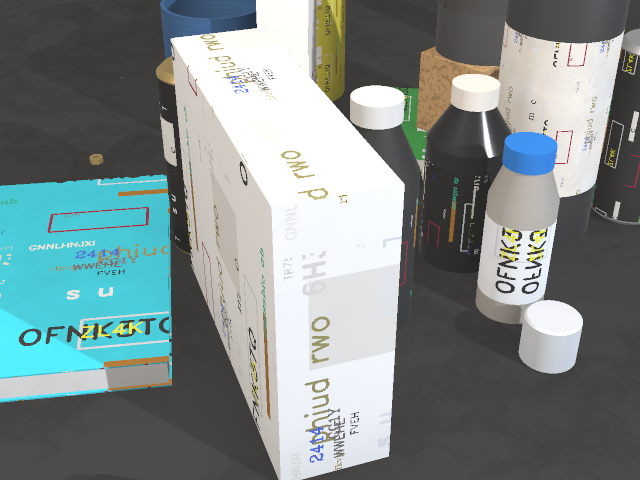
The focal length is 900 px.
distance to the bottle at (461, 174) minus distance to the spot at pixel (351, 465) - 10.9 cm
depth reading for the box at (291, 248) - 37.7 cm
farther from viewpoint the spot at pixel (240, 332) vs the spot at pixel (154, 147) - the spot at pixel (154, 147)
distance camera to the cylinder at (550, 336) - 50.7 cm
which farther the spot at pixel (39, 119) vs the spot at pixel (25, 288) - the spot at pixel (39, 119)
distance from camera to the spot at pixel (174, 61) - 52.9 cm
